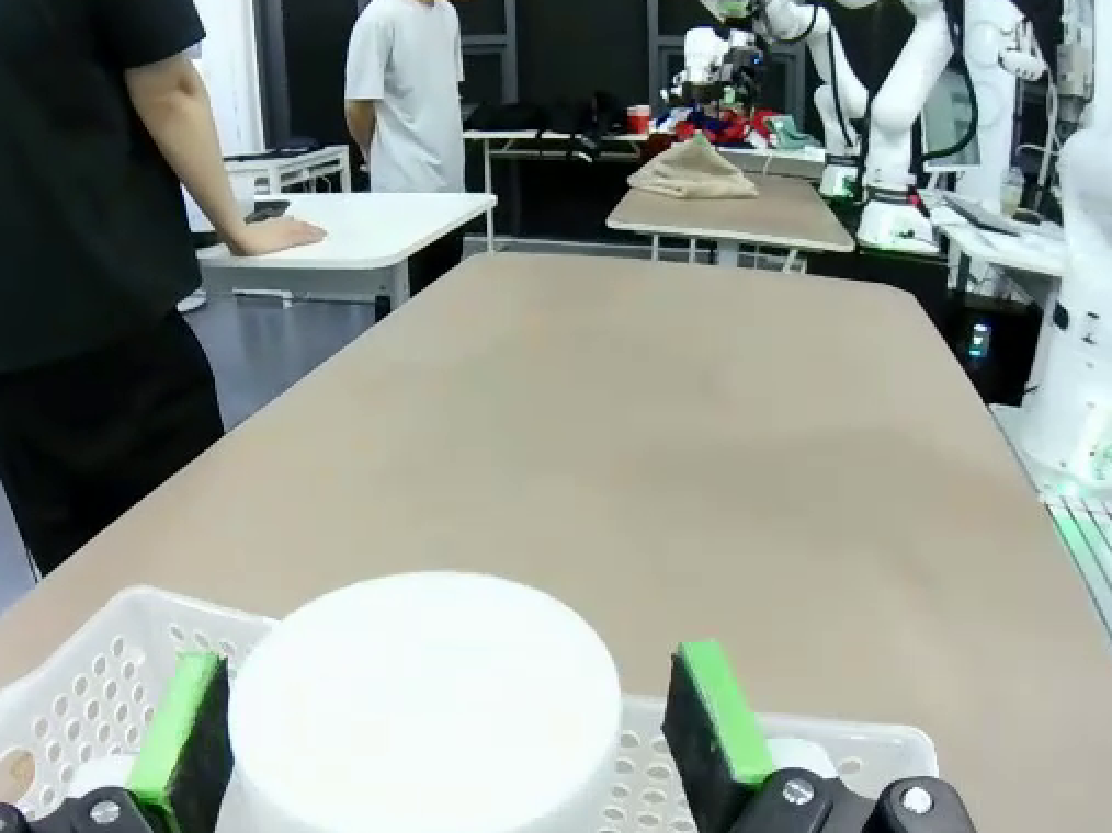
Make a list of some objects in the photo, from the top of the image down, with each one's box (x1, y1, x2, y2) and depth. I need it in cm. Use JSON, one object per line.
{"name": "red cup", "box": [627, 105, 651, 136], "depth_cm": 410.9}
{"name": "white table", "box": [463, 129, 825, 252], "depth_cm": 451.1}
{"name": "white table", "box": [226, 145, 351, 195], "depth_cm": 382.6}
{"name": "white table", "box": [608, 175, 855, 270], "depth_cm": 197.0}
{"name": "white table", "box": [200, 193, 496, 316], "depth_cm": 121.5}
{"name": "white table", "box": [930, 206, 1068, 318], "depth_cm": 151.4}

